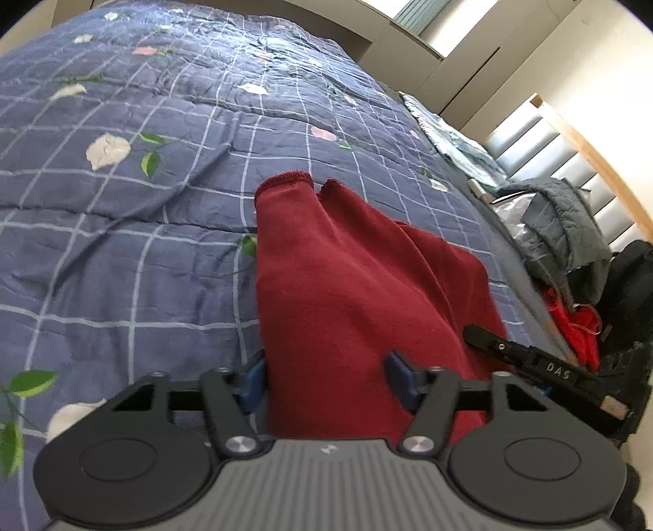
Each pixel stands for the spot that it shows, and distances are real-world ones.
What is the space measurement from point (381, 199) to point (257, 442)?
0.325 metres

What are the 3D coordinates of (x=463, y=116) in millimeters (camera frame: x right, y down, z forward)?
(1008, -1256, 1870)

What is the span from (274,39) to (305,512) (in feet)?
3.291

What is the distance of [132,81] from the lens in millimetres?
259

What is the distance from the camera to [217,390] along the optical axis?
84 millimetres

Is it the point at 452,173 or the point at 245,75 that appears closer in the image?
the point at 245,75

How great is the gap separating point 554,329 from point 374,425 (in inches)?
27.16

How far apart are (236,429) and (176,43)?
2.122 feet

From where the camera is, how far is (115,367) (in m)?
0.128

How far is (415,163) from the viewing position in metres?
0.517

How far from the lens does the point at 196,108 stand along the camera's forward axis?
0.293 m

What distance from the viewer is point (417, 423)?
6.8 centimetres

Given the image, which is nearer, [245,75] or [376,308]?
[376,308]

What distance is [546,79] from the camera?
51.32 inches

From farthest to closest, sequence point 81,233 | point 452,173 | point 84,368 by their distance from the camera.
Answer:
point 452,173 > point 81,233 > point 84,368

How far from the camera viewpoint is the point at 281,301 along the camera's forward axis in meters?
0.150

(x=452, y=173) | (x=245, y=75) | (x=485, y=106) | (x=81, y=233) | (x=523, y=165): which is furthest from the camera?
(x=485, y=106)

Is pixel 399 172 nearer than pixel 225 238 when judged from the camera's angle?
No

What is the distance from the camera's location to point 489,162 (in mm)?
1050

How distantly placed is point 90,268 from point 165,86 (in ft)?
0.954

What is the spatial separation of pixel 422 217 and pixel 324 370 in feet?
1.023

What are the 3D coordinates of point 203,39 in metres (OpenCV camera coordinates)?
(-0.276, -0.531, 0.457)

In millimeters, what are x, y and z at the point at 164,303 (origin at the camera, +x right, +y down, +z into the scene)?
(-99, 12, 163)
